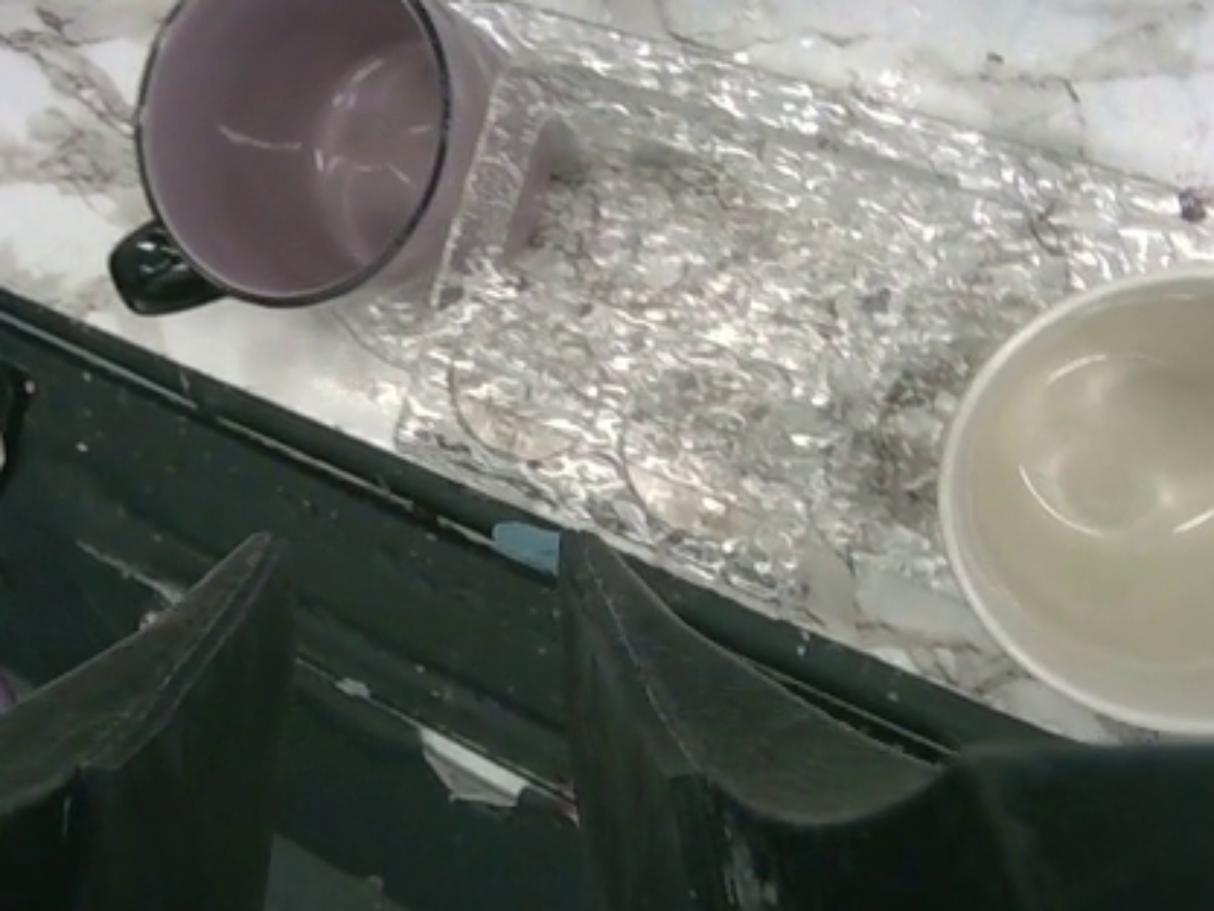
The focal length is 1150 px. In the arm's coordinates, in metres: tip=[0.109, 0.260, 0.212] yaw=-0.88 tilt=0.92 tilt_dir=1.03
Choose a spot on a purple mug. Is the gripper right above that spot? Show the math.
Purple mug: at (315, 97)
Where the gripper would land: (732, 463)
Offset right in the picture ≈ -0.117 m
Offset up in the picture ≈ 0.111 m
Picture right, in the arm's axes = (cos(yaw), sin(yaw)) = (cos(-0.88), sin(-0.88)) = (0.637, -0.771)
Picture up, in the arm's axes = (-sin(yaw), cos(yaw)) = (0.771, 0.637)
Move = offset right · picture right + offset up · picture up = -0.117 · (0.637, -0.771) + 0.111 · (0.771, 0.637) = (0.011, 0.161) m
Goal = tip + move = (0.109, 0.260) + (0.011, 0.161) = (0.120, 0.421) m
Length of the move = √(0.011² + 0.161²) = 0.161 m
Lined up (within 0.02 m)? 0.161 ≥ 0.02, so no
